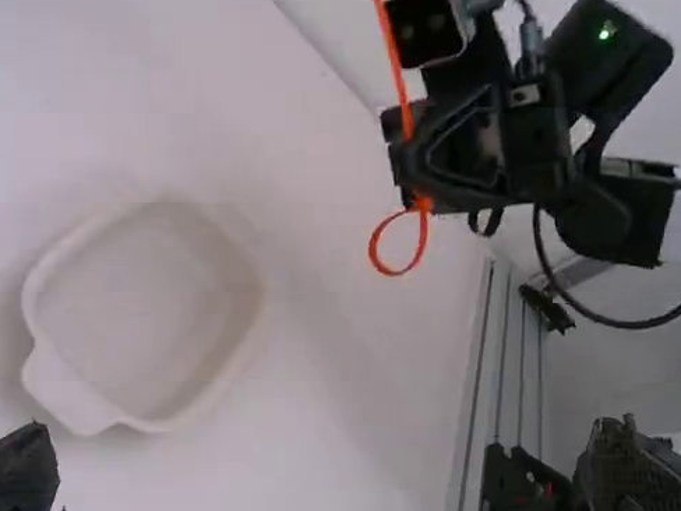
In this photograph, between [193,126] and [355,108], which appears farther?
[355,108]

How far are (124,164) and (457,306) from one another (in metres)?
0.496

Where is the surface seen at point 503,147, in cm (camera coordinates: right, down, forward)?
(8.6, -5.8, 29.3)

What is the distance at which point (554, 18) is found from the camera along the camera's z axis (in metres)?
0.777

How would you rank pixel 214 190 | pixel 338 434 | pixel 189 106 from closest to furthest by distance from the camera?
pixel 338 434
pixel 214 190
pixel 189 106

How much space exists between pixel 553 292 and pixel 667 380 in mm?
305

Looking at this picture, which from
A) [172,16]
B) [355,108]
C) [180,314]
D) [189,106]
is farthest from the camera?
[355,108]

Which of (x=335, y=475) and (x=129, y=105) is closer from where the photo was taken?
(x=335, y=475)

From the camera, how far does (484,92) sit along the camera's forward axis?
0.935 feet

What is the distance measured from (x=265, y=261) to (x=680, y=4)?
0.648 m

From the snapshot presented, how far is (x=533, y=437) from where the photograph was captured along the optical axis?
679 millimetres

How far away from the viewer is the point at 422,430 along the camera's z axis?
22.88 inches

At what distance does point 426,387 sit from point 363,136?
410mm

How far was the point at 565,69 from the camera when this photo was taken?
1.067 ft

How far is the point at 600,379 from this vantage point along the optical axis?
1.062 meters

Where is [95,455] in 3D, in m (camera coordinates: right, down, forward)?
(-0.154, 0.126, 0.335)

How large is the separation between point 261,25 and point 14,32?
0.408 meters

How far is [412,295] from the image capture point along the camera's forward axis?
712mm

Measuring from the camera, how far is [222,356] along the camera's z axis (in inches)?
16.54

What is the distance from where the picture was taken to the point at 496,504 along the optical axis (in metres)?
0.535

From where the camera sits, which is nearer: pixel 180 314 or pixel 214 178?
pixel 180 314

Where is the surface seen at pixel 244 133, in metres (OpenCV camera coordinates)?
(-0.112, -0.142, 0.631)

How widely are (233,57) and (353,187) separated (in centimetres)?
23.1
